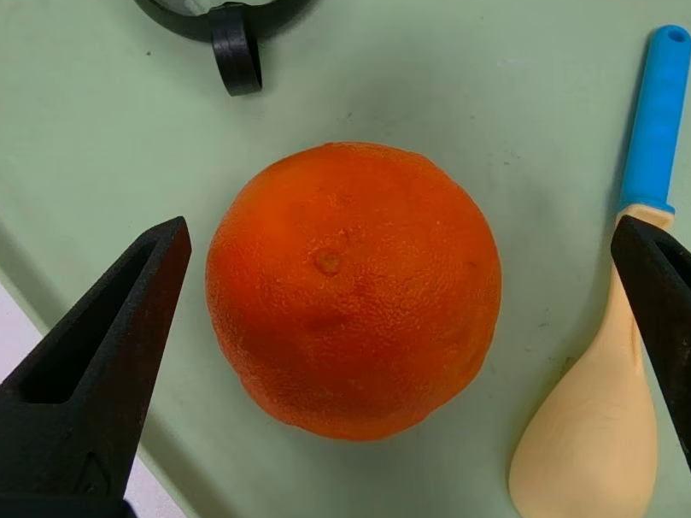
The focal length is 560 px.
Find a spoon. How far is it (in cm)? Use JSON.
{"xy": [583, 465], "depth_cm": 16.0}
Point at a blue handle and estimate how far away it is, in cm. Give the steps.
Pixel: (656, 125)
Edges: (634, 116), (680, 121)
Apparent size = √((680 − 634)² + (121 − 116)²) = 46 px
True size ≈ 1.5 cm
Distance = focal length × true size / apparent size = 560 × 1.5 / 46 = 18.3 cm
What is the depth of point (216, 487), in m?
0.17
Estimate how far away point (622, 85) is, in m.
0.20
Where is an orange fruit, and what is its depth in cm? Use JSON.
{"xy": [356, 277], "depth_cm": 11.0}
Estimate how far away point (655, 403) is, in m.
0.17
